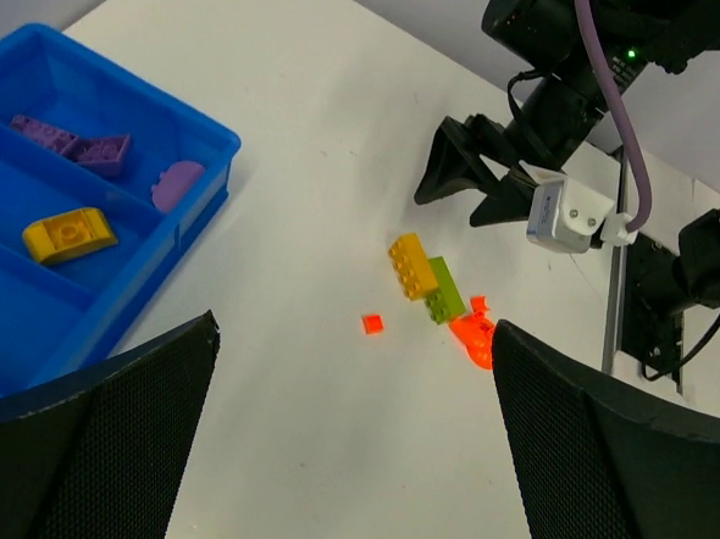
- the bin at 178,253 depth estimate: 42.5 centimeters
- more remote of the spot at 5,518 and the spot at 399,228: the spot at 399,228
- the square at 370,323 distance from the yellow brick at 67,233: 27.4 centimeters
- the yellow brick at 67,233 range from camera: 39.8 centimeters
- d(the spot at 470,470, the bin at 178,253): 33.1 centimeters
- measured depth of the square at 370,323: 46.6 centimeters
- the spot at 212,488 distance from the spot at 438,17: 68.7 centimeters
